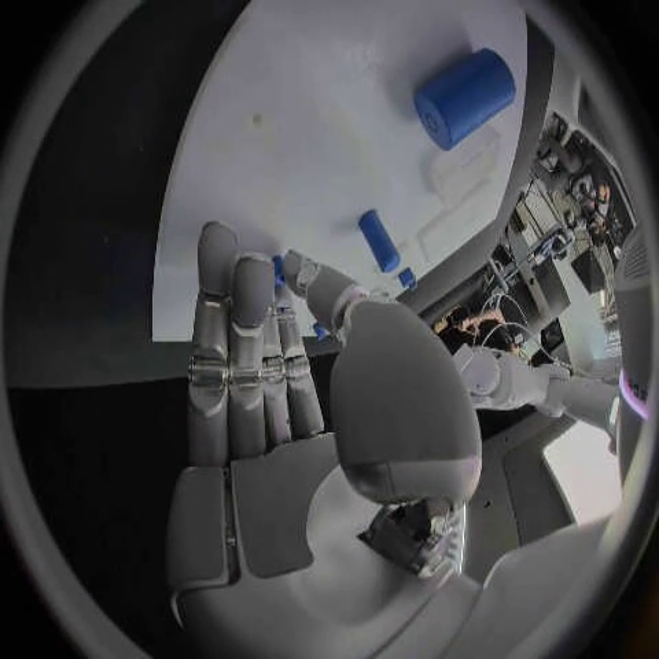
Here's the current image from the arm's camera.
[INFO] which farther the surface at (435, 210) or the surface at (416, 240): The surface at (416, 240).
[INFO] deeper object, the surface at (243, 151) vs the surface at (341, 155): The surface at (341, 155).
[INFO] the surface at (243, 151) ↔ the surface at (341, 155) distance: 57 millimeters.
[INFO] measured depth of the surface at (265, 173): 85 millimeters.
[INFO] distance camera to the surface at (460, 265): 404 millimeters.
